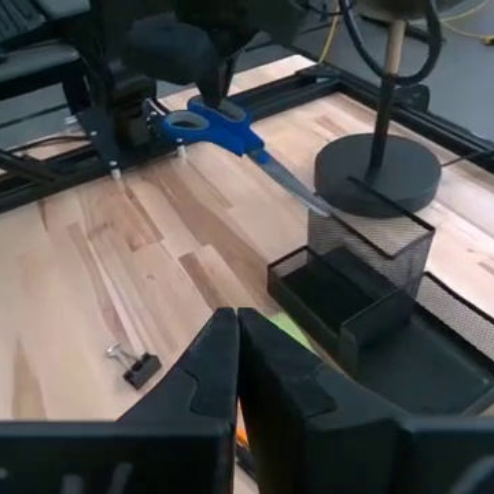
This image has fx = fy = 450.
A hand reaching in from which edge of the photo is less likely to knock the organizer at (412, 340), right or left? Left.
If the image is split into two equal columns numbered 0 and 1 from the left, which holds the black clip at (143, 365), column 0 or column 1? Column 0.
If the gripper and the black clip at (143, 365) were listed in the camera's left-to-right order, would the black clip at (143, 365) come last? No.
